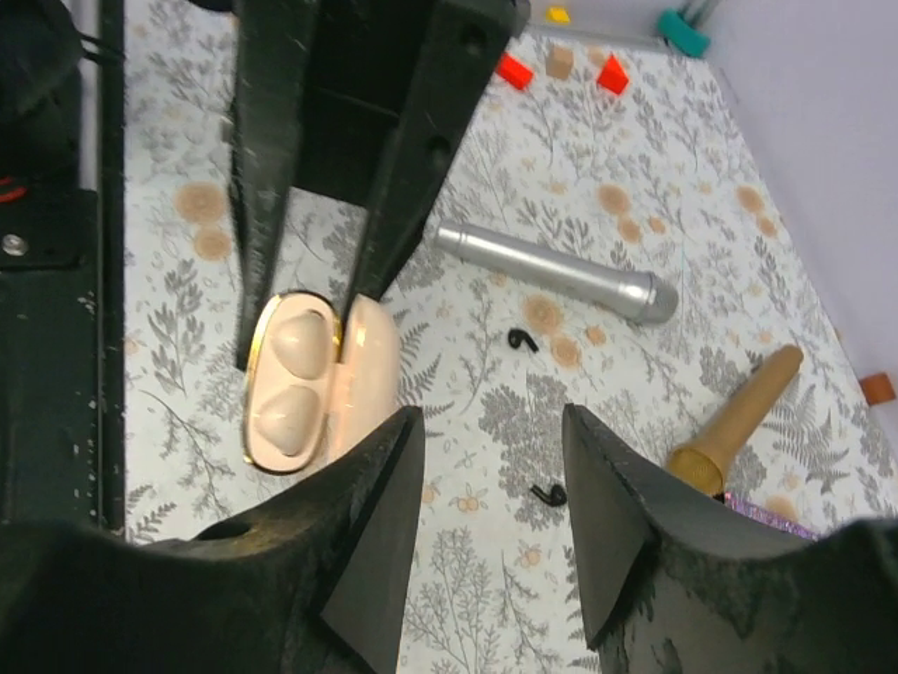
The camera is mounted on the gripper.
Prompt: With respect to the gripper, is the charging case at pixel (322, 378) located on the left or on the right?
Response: left

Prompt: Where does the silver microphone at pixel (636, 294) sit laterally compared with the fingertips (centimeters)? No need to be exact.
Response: right 13 cm

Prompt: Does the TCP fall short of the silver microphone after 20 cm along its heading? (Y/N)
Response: Y

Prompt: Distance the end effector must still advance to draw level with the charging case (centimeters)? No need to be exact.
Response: 2 cm

